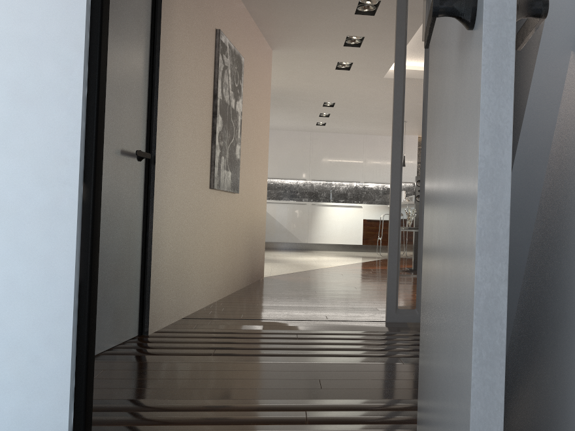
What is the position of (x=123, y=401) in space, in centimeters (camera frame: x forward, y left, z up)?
(210, 57, -65)

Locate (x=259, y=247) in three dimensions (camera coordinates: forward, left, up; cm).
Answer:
(606, 29, -34)

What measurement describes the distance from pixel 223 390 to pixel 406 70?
247 cm

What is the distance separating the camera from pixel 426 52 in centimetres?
377

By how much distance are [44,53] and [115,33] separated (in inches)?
53.5

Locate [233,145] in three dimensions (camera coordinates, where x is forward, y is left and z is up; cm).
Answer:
(475, 43, 57)

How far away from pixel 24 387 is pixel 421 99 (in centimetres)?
298

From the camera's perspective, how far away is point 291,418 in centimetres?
192

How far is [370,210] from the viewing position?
11852 millimetres

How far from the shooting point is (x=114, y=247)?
290cm

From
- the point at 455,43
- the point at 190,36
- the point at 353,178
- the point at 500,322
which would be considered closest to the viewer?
the point at 500,322

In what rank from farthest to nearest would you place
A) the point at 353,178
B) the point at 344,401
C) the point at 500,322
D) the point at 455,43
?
1. the point at 353,178
2. the point at 344,401
3. the point at 455,43
4. the point at 500,322

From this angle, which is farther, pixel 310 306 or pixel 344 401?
pixel 310 306

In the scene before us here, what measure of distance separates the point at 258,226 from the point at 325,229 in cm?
596

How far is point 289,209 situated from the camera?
11843mm

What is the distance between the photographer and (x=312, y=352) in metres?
2.87

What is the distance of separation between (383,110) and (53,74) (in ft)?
27.0

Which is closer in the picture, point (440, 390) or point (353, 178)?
point (440, 390)

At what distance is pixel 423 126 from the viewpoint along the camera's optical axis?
3766 mm

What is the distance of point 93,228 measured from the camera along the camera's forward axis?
1584 millimetres

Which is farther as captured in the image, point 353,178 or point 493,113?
point 353,178

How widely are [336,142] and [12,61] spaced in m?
10.9

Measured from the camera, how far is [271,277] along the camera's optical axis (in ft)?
21.1
